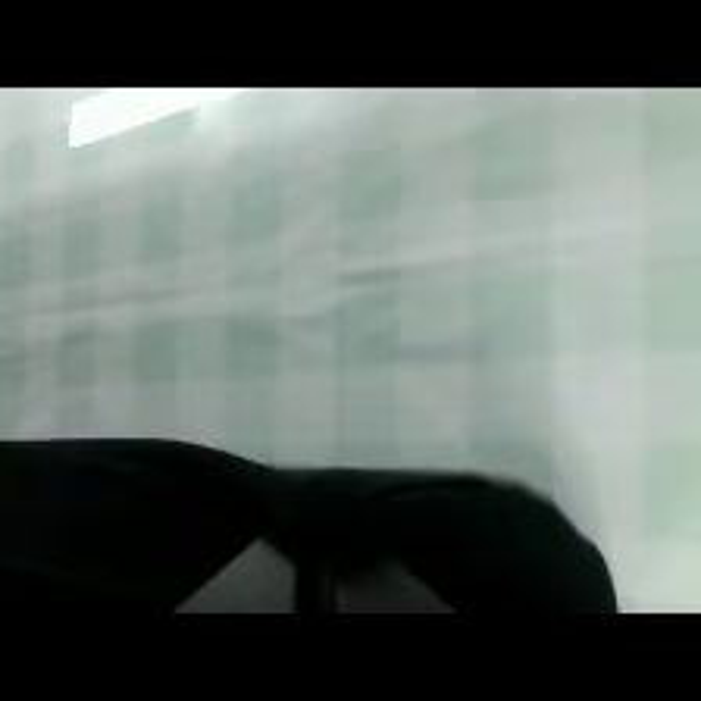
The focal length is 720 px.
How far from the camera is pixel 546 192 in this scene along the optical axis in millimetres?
336

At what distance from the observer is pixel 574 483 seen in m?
0.319

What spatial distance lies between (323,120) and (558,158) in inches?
5.41

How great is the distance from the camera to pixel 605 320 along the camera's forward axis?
31.8 centimetres

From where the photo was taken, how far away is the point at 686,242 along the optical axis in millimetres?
303

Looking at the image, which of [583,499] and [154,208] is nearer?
[583,499]

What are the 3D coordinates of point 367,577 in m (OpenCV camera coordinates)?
(0.013, 0.038, 0.146)

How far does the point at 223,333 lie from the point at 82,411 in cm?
13.4

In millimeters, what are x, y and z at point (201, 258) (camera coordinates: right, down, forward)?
(-64, -83, 451)

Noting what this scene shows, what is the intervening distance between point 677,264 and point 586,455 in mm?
89

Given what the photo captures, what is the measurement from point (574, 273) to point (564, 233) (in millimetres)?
20

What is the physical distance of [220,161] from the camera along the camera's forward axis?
446 millimetres

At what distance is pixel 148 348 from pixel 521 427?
0.822 ft

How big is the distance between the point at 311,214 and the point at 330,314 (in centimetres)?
6.0

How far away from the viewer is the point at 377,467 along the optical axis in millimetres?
374

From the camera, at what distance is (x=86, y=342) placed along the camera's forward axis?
0.508m

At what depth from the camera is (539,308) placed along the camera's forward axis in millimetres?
335

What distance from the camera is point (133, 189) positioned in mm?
491

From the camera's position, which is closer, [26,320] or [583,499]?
[583,499]

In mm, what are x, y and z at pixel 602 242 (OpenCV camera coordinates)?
(133, -66, 321)
